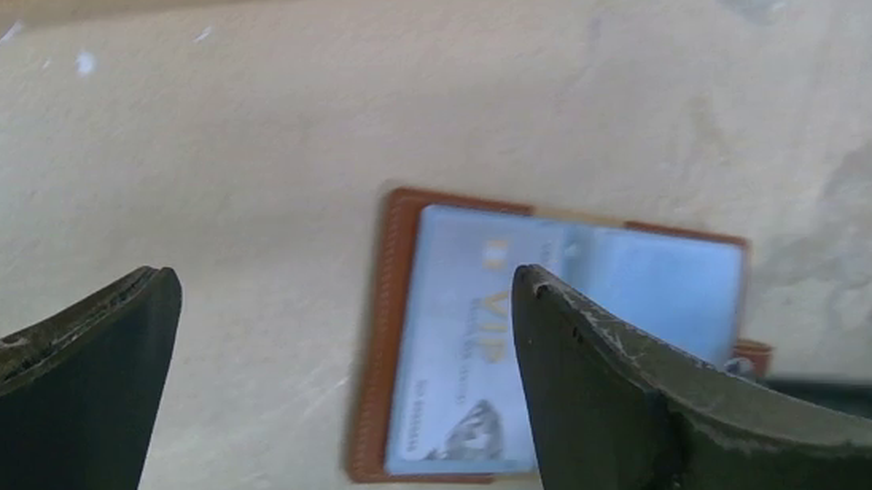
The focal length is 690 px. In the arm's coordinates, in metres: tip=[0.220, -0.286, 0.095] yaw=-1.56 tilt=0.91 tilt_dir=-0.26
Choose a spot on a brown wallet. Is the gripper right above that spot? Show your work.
Brown wallet: pixel (408, 199)
Where the gripper would land: (268, 249)
Gap right in the picture ≈ 0.048 m
Gap up in the picture ≈ 0.016 m
Picture right, in the arm's axes = (cos(yaw), sin(yaw)) = (cos(-1.56), sin(-1.56)) = (0.011, -1.000)
Picture up, in the arm's axes = (-sin(yaw), cos(yaw)) = (1.000, 0.011)
Move = gap right × picture right + gap up × picture up = 0.048 × (0.011, -1.000) + 0.016 × (1.000, 0.011) = (0.017, -0.048) m
Goal = tip + move = (0.220, -0.286) + (0.017, -0.048) = (0.237, -0.334) m
Length of the move = √(0.017² + (-0.048)²) = 0.051 m
Lined up (within 0.02 m)? 0.051 ≥ 0.02, so no
